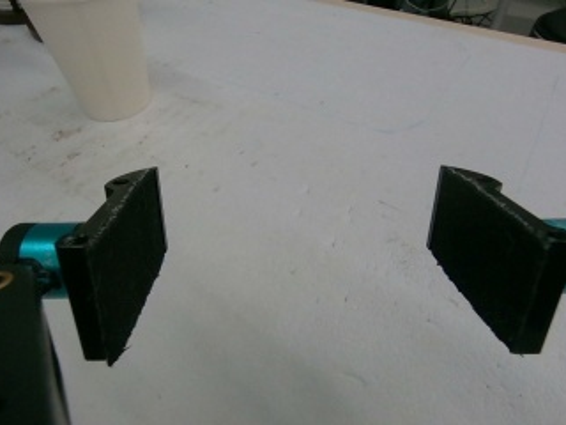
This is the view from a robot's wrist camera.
1. Give a pixel on the cup, and its distance along the optical axis in millimeters. (Use N/A if it's out of view.)
[99, 54], 250 mm
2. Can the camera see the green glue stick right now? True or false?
False.
